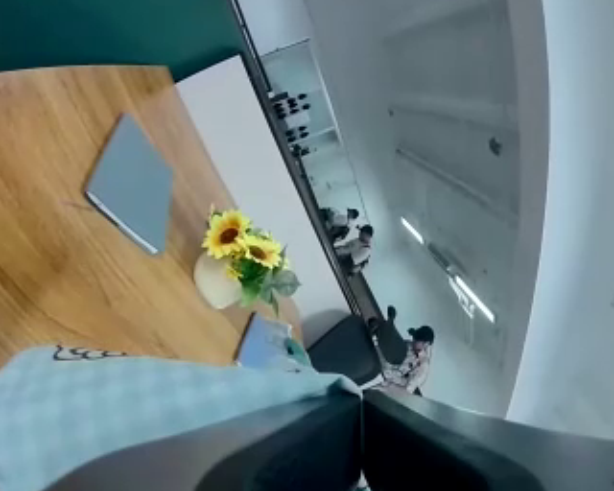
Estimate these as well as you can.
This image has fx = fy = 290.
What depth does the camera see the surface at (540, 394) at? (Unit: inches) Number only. 99.9
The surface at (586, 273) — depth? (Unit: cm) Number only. 153.4
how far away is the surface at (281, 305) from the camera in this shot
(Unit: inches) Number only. 39.6
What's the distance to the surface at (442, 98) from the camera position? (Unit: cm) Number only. 337.5
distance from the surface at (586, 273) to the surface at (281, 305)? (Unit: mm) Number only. 2208
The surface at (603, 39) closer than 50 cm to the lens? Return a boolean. False
